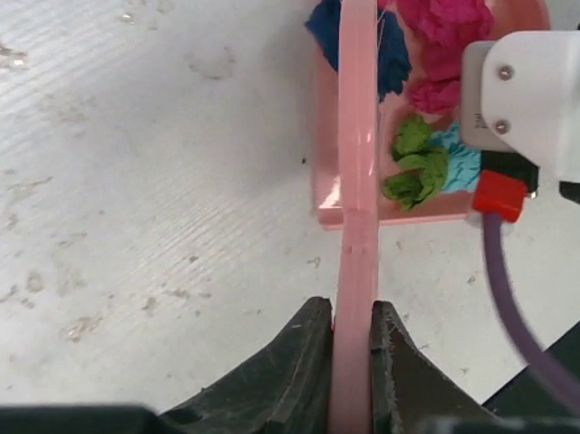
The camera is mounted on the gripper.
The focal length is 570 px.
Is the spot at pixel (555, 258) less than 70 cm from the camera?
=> Yes
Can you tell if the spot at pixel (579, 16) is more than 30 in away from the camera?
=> No
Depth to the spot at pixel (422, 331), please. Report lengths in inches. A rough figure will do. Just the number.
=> 15
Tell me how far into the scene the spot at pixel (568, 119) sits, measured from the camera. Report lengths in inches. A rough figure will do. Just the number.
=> 8
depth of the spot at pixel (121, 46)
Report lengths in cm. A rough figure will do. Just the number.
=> 29
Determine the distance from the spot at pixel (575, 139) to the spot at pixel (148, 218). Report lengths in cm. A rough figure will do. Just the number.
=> 21
